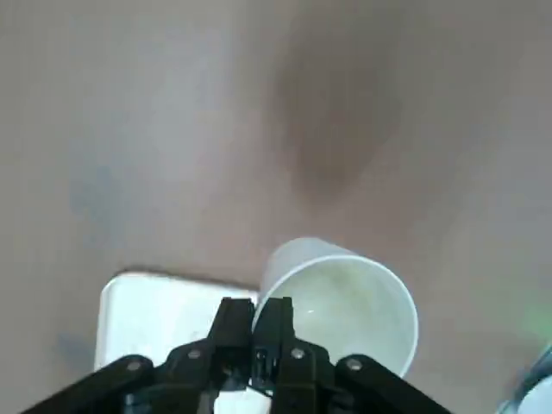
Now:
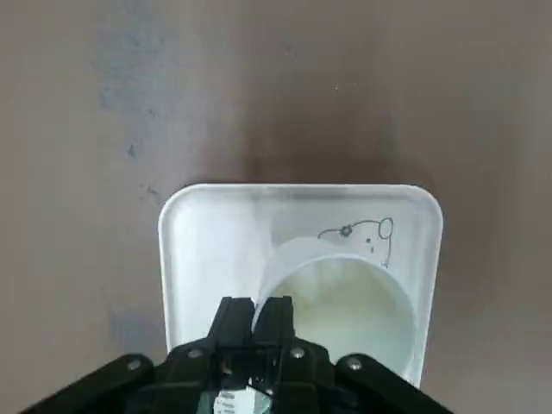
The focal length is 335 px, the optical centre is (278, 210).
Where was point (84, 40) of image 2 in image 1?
[65, 168]
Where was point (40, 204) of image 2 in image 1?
[15, 261]
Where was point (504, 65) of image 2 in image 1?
[361, 238]
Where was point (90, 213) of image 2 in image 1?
[53, 273]
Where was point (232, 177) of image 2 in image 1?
[160, 269]
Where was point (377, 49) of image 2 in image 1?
[276, 213]
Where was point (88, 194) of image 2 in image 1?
[53, 261]
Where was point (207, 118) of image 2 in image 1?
[148, 232]
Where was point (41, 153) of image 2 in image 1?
[22, 230]
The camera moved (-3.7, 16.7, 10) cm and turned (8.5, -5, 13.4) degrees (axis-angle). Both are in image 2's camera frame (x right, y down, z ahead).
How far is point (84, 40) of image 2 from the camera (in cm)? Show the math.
In image 1: (65, 168)
Lens distortion: small
With the camera's turn undone = (65, 168) rotated by (-8.5, 5, -13.4) degrees = (105, 263)
Parallax in y = 263 - 40 = 223 px
Pixels from centre = 263 - 210 = 53 px
Depth = (focal length × move down - pixels from centre × move ahead) / parallax = (335 × 16.7 - 53 × 10) / 223 = (5594.5 - 530) / 223 = 5064.5 / 223 = 22.7 cm
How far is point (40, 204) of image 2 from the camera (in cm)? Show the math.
In image 1: (15, 261)
Lens distortion: small
With the camera's turn undone = (15, 261) rotated by (-8.5, 5, -13.4) degrees = (72, 365)
Parallax in y = 365 - 204 = 161 px
Pixels from centre = 365 - 210 = 155 px
Depth = (focal length × move down - pixels from centre × move ahead) / parallax = (335 × 16.7 - 155 × 10) / 161 = (5594.5 - 1550) / 161 = 4044.5 / 161 = 25.1 cm
